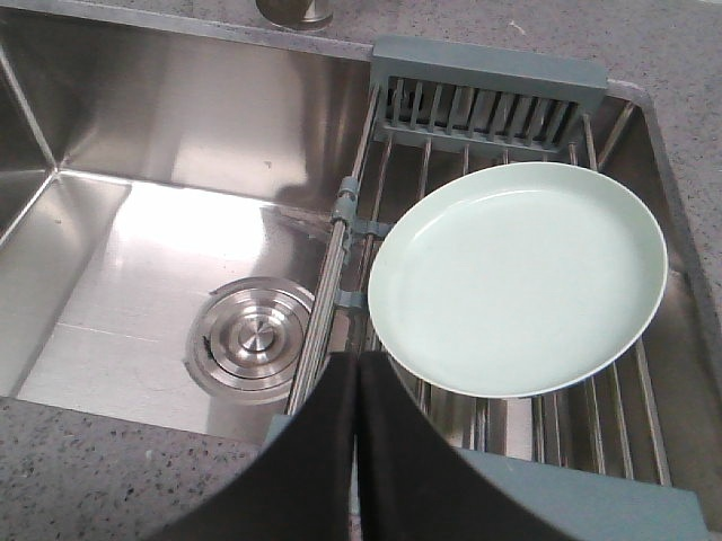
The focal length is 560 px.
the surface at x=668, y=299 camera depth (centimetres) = 35.3
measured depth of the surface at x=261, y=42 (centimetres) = 49.3
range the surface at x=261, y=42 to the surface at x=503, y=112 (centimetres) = 22.2
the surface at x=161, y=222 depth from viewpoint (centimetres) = 61.5
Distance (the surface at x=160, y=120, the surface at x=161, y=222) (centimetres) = 11.1
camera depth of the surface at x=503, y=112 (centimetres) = 49.6
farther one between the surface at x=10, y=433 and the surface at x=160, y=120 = surface at x=160, y=120
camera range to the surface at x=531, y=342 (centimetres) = 34.1
